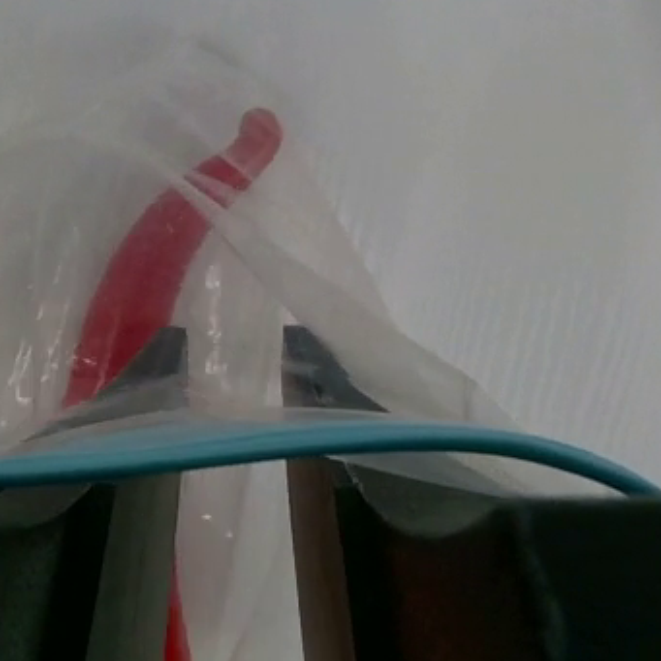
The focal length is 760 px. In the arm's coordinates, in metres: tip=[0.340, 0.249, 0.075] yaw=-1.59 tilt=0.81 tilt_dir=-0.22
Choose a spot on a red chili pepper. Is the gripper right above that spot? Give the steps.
Red chili pepper: at (138, 291)
Going straight down, the gripper lands at: (192, 298)
Gap right in the image ≈ -0.014 m
Gap up in the image ≈ 0.002 m
Image right, in the arm's axes = (cos(yaw), sin(yaw)) = (cos(-1.59), sin(-1.59)) = (-0.019, -1.000)
Image up, in the arm's axes = (-sin(yaw), cos(yaw)) = (1.000, -0.019)
Move = gap right × image right + gap up × image up = -0.014 × (-0.019, -1.000) + 0.002 × (1.000, -0.019) = (0.002, 0.014) m
New position = tip + move = (0.340, 0.249) + (0.002, 0.014) = (0.342, 0.263) m
Distance to move = √(0.002² + 0.014²) = 0.014 m
Lined up (within 0.02 m)? 0.014 < 0.02, so yes
